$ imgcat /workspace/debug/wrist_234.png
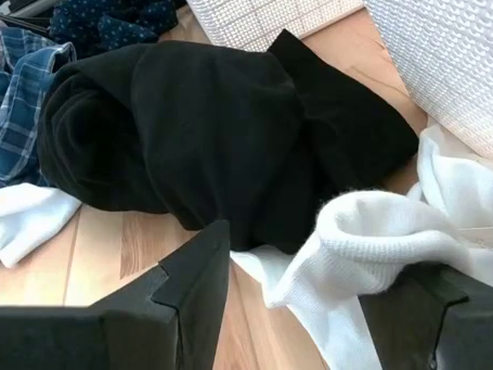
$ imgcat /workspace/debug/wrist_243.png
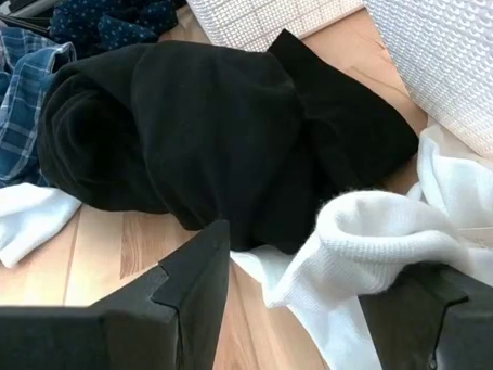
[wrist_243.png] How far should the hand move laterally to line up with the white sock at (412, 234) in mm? right by 22 millimeters
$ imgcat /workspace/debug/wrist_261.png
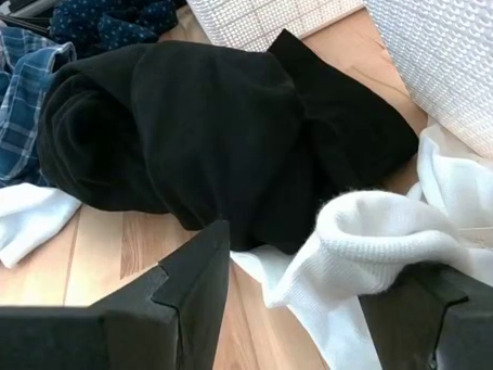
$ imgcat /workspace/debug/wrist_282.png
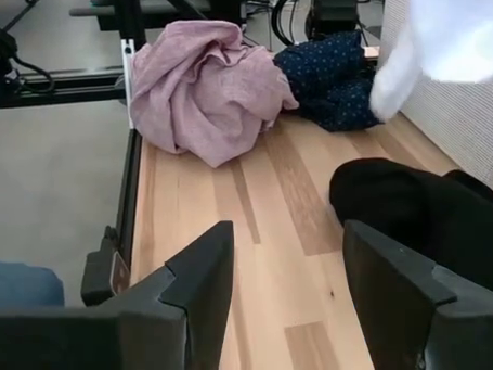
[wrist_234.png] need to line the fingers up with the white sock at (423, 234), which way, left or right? right
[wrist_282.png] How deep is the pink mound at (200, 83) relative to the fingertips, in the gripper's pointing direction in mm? about 393 millimeters
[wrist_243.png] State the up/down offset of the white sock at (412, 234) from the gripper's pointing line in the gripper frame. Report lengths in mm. up by 20 millimeters
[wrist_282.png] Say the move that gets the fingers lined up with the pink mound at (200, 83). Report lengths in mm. left by 82 millimeters, up by 7 millimeters
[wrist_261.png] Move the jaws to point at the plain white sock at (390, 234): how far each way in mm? right by 19 millimeters, up by 17 millimeters
